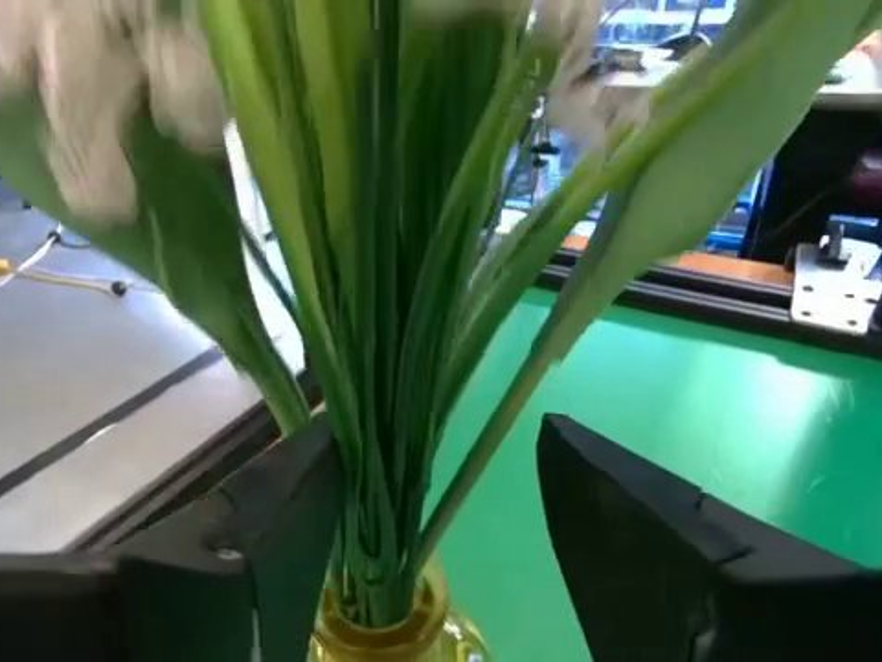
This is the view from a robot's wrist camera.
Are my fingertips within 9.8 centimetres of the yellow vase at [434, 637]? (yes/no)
Yes.
